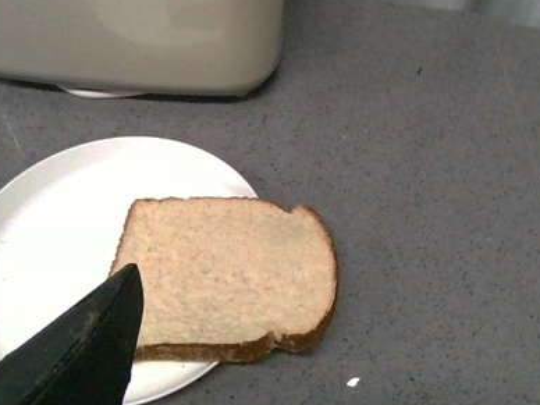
Camera view: the bread left or right of the gripper?
(A) left
(B) right
A
How far ahead along the tool axis is the bread from the TCP?
(A) 17.4 cm
(B) 31.7 cm
(C) 105.0 cm
(D) 57.7 cm
A
